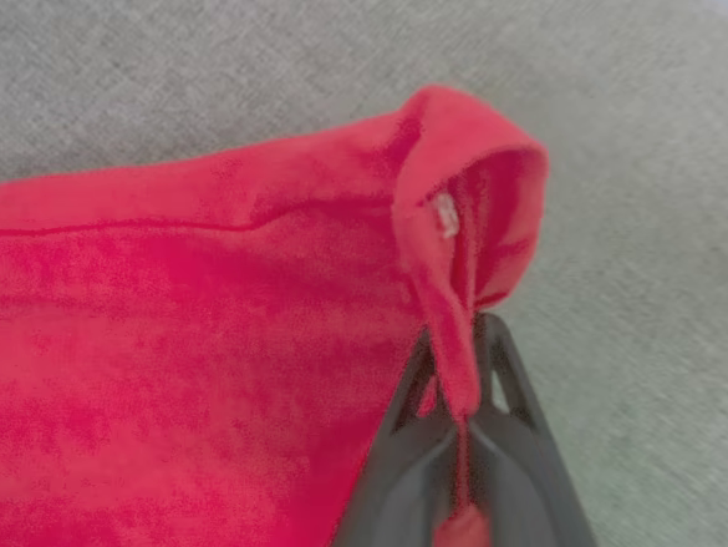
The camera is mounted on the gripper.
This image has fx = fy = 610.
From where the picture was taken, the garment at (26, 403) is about 147 mm away.
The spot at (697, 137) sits 172 mm from the camera.
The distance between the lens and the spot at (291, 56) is 162 mm.
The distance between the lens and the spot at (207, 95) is 160 mm.
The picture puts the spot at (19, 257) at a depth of 151 mm.
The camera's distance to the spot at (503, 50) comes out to 167 mm.
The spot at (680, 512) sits 161 mm from the camera.
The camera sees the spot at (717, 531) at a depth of 161 mm.
